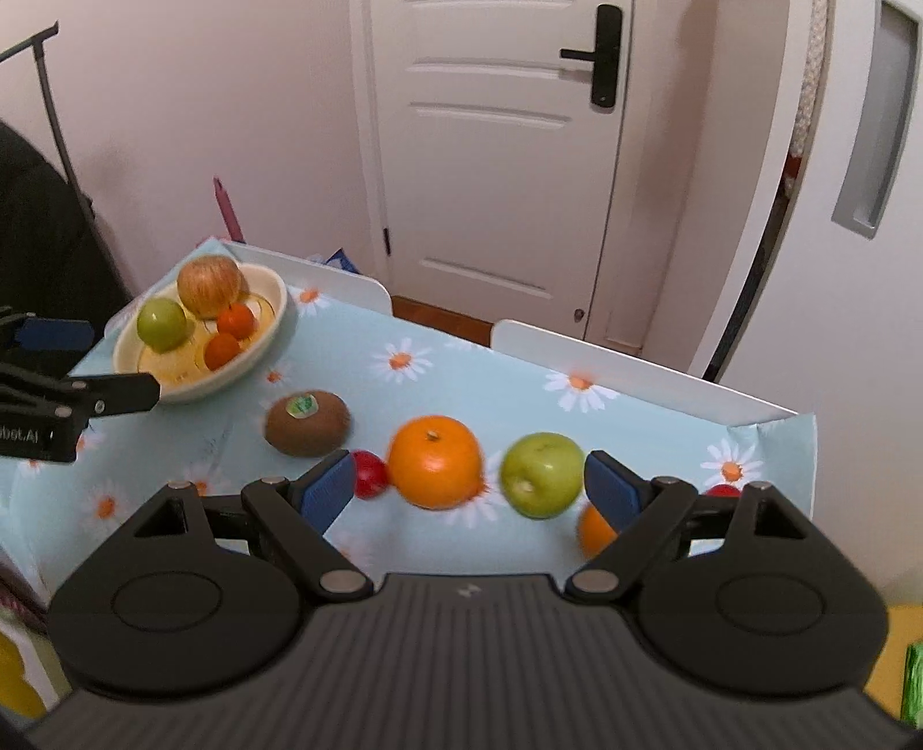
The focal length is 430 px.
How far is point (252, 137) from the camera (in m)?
0.906
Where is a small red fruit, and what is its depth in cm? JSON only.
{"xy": [373, 480], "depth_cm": 26.5}
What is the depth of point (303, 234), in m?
1.227
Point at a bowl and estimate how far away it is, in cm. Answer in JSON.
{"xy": [264, 282], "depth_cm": 42.5}
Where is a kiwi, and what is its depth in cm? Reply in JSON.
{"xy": [309, 423], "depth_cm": 28.0}
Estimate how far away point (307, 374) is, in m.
0.362
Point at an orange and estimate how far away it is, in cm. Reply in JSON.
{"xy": [434, 454], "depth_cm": 24.9}
